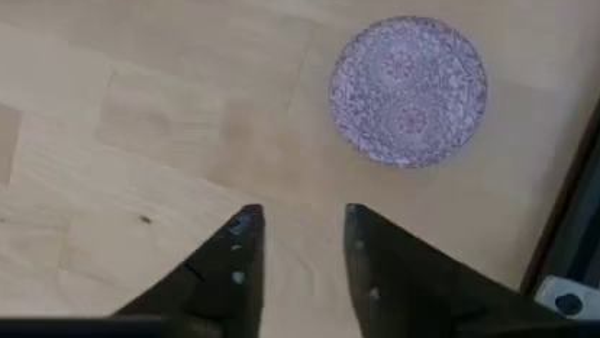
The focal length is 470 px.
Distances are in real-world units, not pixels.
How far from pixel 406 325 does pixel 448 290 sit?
10mm

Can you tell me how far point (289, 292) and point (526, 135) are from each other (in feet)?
0.45

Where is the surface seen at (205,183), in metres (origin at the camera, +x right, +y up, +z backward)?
(-0.052, -0.008, -0.250)

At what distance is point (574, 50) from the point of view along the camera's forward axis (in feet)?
0.70

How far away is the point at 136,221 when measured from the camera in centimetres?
26.0

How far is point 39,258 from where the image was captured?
10.80 inches

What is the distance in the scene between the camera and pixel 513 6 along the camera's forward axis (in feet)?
0.71

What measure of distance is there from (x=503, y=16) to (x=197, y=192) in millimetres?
172

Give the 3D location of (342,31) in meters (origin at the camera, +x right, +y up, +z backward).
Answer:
(0.020, 0.067, -0.228)

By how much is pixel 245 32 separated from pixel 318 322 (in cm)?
15.5

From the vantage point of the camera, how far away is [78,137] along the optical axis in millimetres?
259

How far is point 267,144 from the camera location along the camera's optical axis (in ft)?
0.79

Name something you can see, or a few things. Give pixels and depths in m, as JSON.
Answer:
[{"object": "lavender puck", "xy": [407, 92], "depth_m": 0.190}]

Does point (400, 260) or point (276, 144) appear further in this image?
point (276, 144)

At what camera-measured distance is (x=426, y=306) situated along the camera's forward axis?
6.7 centimetres

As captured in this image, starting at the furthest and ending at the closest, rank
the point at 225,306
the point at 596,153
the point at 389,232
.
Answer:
1. the point at 596,153
2. the point at 389,232
3. the point at 225,306

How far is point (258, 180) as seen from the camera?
0.24 m

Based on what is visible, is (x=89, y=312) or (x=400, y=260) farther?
(x=89, y=312)
